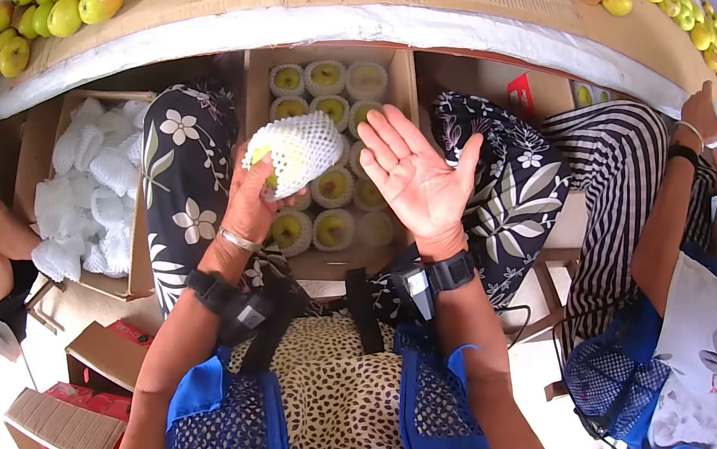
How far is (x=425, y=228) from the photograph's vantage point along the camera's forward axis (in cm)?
33.2

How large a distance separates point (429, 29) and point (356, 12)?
0.266ft

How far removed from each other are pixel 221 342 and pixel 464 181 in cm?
31.1

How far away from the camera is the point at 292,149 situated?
0.958 feet

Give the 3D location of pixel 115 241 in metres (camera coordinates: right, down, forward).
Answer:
(-0.452, 0.038, 0.469)

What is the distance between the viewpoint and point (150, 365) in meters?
0.254

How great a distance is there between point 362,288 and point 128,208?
19.36 inches

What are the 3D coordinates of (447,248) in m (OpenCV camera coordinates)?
(0.096, 0.026, 0.335)

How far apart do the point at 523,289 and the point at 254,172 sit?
787 mm

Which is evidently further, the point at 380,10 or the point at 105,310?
the point at 105,310

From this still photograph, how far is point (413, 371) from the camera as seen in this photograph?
0.241 meters

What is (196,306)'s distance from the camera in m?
0.286

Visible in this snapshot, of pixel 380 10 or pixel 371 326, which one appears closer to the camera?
pixel 380 10

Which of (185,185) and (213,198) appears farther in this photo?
(213,198)

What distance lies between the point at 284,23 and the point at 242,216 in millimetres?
215

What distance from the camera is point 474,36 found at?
29.8 cm

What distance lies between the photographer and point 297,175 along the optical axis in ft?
1.013

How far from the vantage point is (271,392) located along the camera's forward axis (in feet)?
0.720

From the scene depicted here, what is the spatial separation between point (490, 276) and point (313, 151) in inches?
9.97

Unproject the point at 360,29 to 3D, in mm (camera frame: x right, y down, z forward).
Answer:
(5, -206, 295)

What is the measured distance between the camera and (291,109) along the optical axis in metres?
0.585
